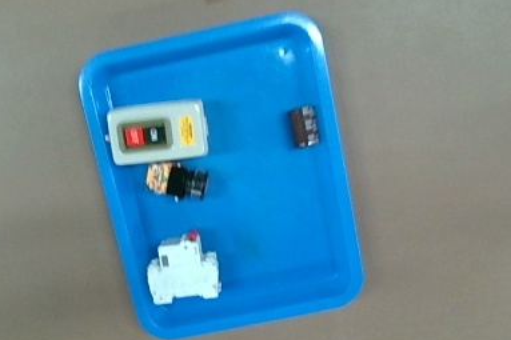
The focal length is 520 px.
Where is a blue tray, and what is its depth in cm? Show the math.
Location: (274, 216)
Opposite edges: (194, 33), (255, 322)
Span in pixels = sqrt((255 - 194)**2 + (322 - 33)**2) = 295 px
True span ~ 33.1 cm
Distance from the camera = focal length * true span / span in pixels = 520 * 33.1 / 295 = 58.3 cm
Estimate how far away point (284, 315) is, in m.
0.60
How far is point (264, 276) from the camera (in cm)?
62.1
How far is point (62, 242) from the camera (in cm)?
61.4
